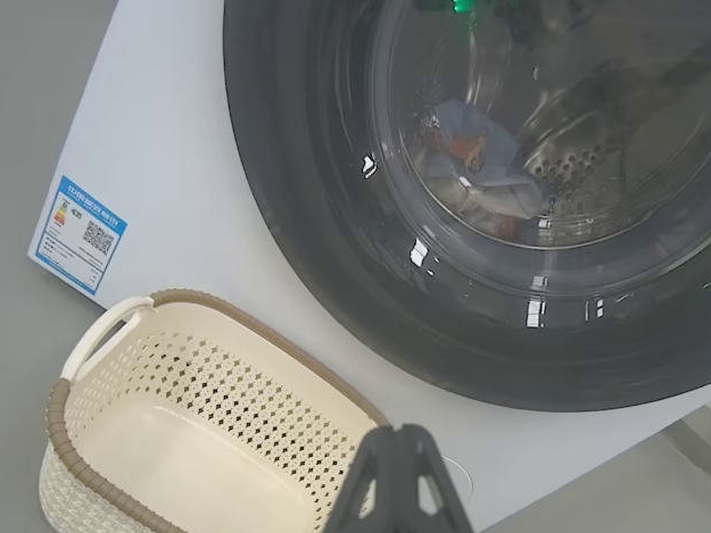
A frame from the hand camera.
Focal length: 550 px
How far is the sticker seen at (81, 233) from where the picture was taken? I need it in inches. 20.0 in.
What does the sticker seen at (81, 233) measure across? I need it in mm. 69 mm.
